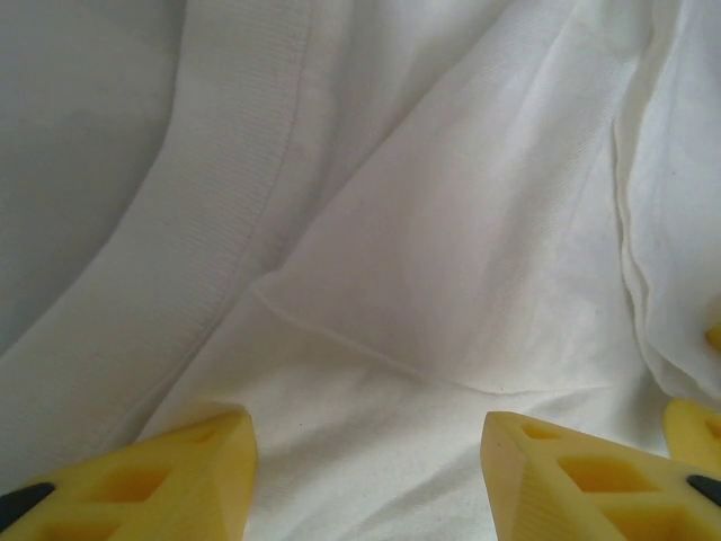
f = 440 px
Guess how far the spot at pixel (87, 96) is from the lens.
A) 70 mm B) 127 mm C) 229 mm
A
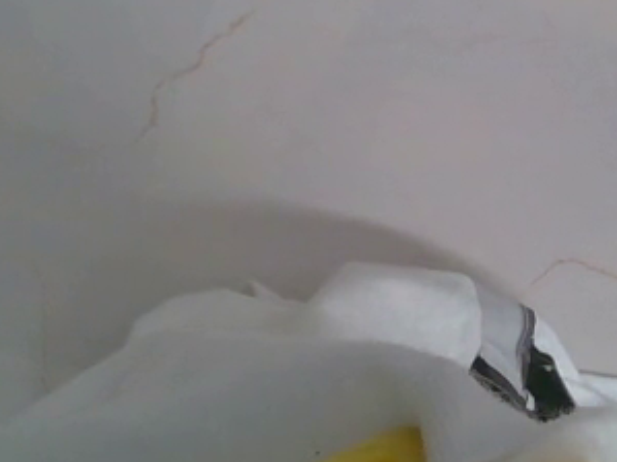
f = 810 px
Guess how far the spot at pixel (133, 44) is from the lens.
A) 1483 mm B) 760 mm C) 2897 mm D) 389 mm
D
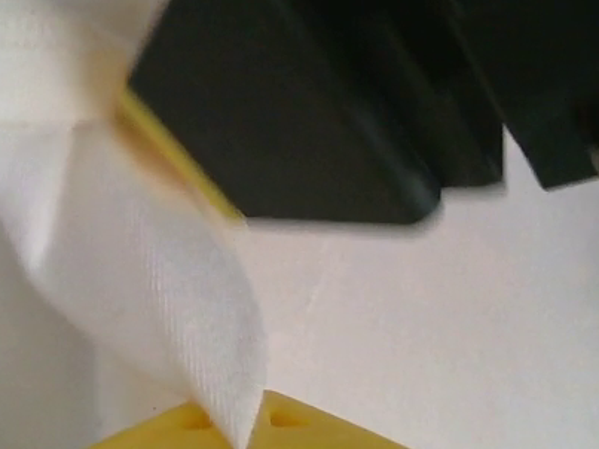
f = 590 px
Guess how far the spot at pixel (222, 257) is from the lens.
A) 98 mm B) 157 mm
A
